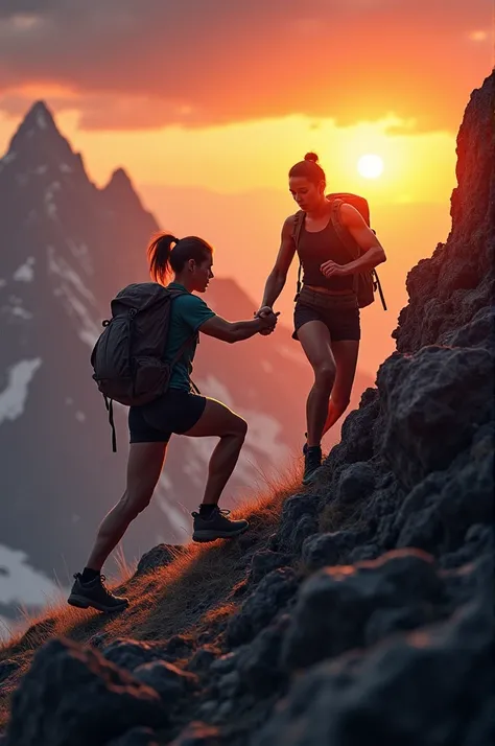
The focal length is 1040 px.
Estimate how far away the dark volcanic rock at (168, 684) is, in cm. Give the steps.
Opposite edges: (144, 663), (186, 696)
Actual size ~ 30.9 cm
Size in the image = sqrt((186 - 144)**2 + (696 - 663)**2) = 53 px
Distance from the camera = focal length * actual size / size in the image = 1040 * 30.9 / 53 = 606.3 cm
